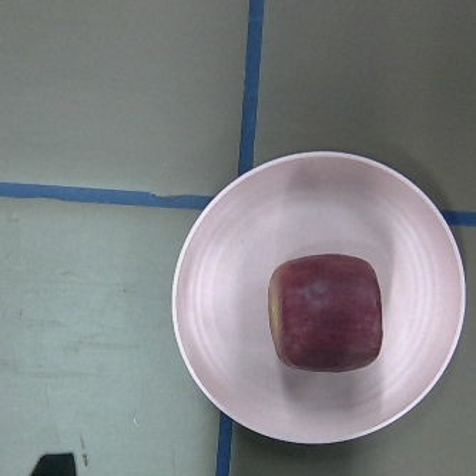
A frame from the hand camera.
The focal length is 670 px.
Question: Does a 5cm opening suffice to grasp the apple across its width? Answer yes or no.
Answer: no

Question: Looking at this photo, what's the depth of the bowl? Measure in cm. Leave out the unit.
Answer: 45.1

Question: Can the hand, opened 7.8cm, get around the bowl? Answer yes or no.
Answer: no

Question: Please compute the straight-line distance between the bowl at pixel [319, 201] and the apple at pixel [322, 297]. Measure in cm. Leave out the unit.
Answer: 8.9

